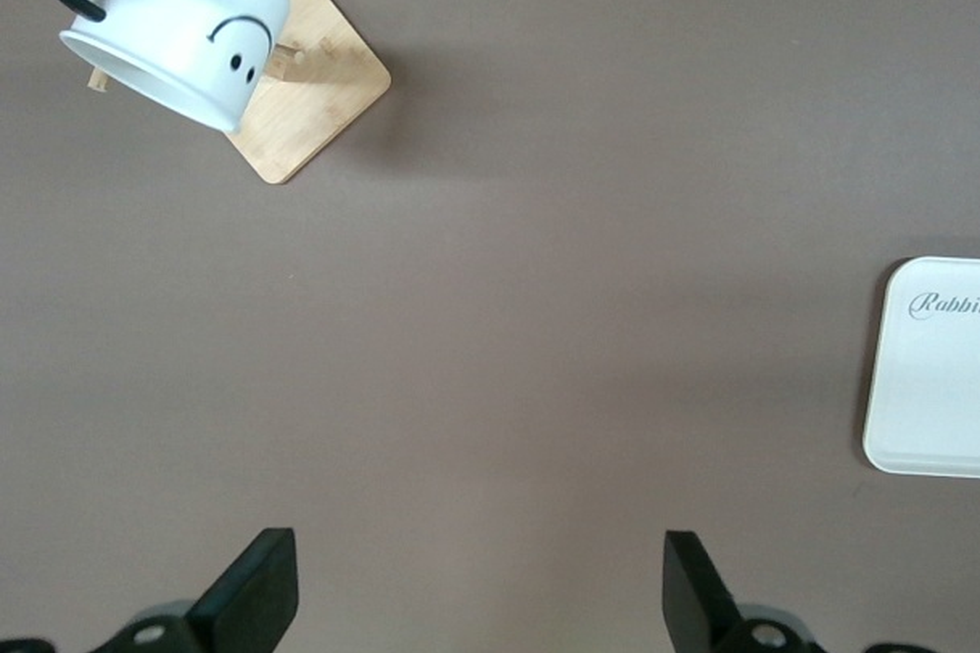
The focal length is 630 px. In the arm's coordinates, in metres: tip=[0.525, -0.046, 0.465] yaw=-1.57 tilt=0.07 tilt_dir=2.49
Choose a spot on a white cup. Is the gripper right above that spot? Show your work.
White cup: at (187, 32)
Going straight down, the gripper lands at: (530, 322)
Offset right in the image ~ -0.166 m
Offset up in the image ~ 0.192 m
Image right, in the arm's axes = (cos(yaw), sin(yaw)) = (cos(-1.57), sin(-1.57)) = (0.001, -1.000)
Image up, in the arm's axes = (-sin(yaw), cos(yaw)) = (1.000, 0.001)
Move = offset right * image right + offset up * image up = -0.166 * (0.001, -1.000) + 0.192 * (1.000, 0.001) = (0.192, 0.166) m
Goal = tip + move = (0.525, -0.046) + (0.192, 0.166) = (0.717, 0.120) m
Distance to move = sqrt(0.192**2 + 0.166**2) = 0.254 m
Lined up (within 0.02 m)? 0.254 >= 0.02, so no
